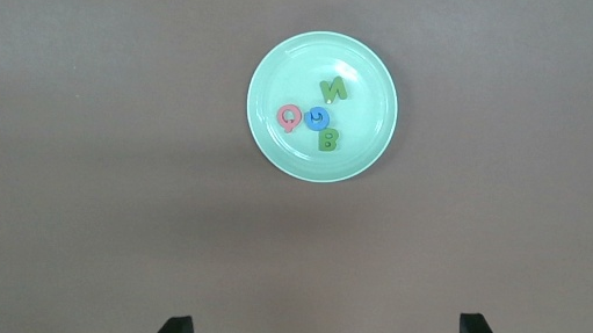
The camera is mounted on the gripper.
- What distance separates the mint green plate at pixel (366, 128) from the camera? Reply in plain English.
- About 61.5 cm from the camera.
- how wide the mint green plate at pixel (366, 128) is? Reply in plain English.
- roughly 20.0 cm
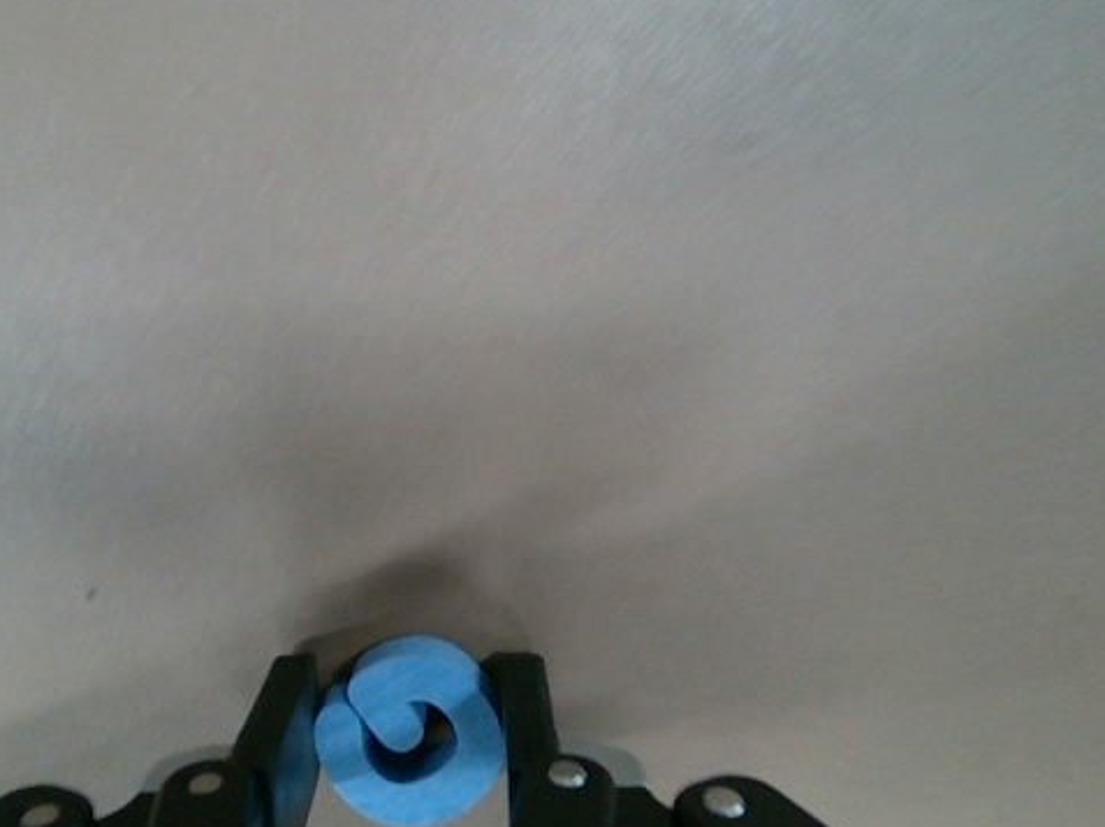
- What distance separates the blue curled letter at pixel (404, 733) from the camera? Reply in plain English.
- About 14.7 cm from the camera.
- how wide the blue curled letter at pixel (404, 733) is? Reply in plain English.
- roughly 3.0 cm
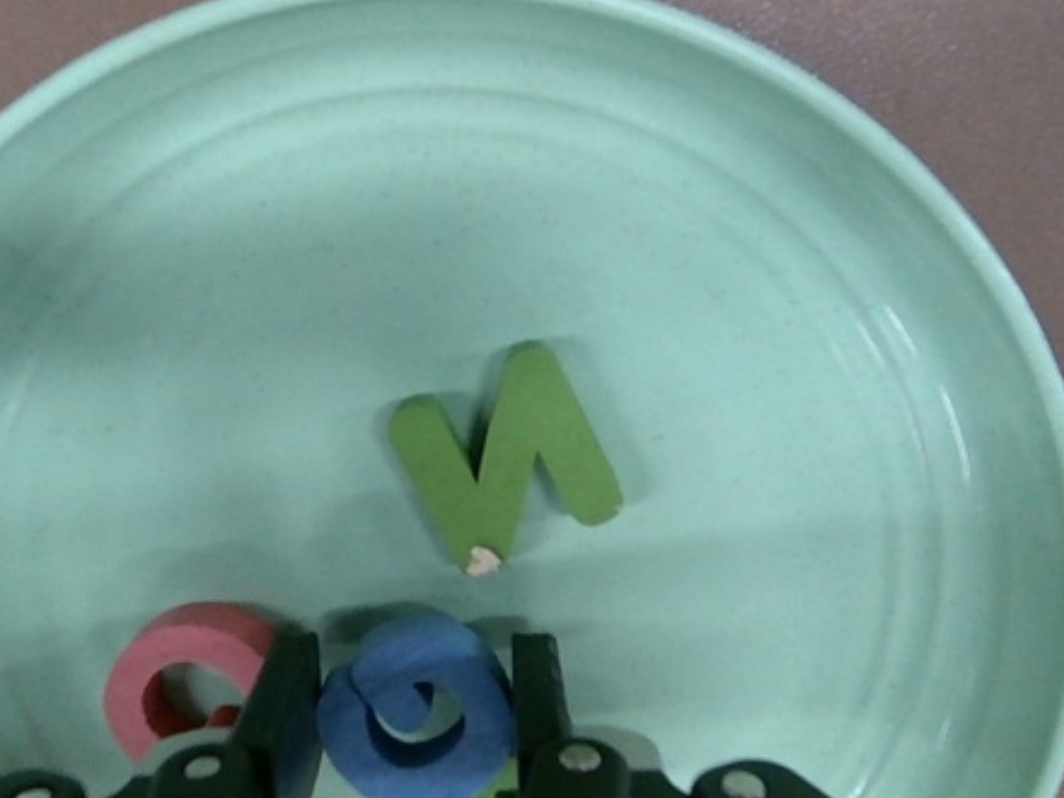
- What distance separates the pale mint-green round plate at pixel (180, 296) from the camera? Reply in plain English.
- About 15.0 cm from the camera.
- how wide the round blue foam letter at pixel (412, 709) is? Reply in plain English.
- roughly 3.2 cm
